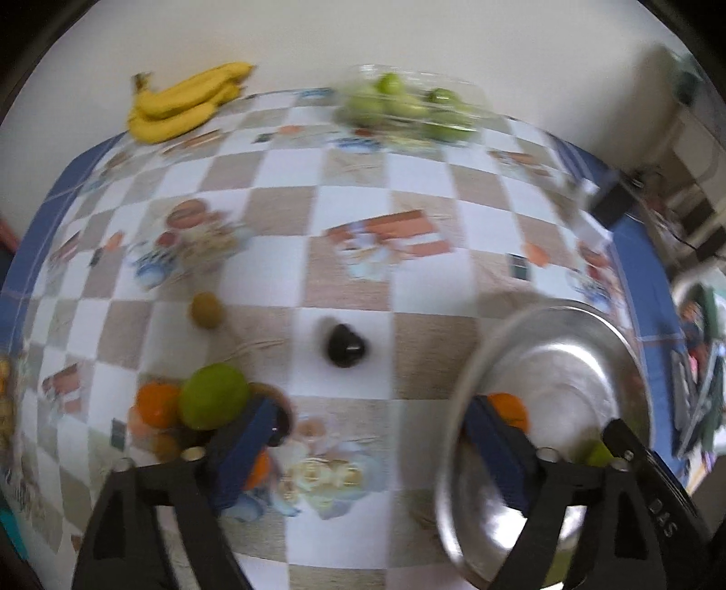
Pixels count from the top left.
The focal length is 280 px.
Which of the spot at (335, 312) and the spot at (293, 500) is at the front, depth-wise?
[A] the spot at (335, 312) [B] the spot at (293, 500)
[B]
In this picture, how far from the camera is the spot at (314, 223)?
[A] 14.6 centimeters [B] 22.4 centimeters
[B]
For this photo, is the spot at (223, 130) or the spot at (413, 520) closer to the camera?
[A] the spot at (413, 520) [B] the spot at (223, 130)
[A]
